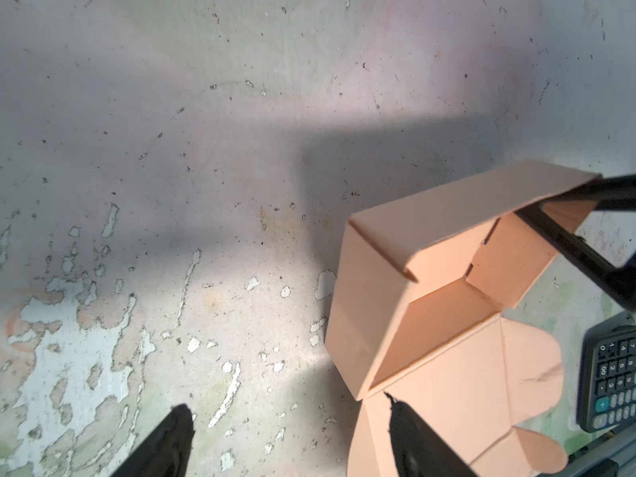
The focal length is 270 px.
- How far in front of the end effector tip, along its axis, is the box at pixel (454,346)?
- 72 millimeters
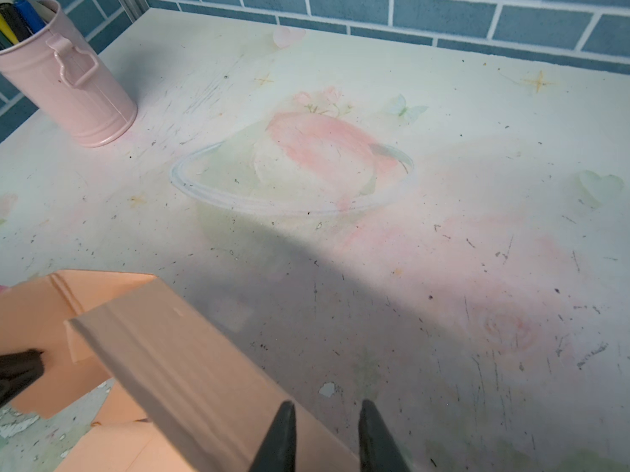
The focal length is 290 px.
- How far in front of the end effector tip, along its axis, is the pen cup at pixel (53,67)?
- 295 millimeters
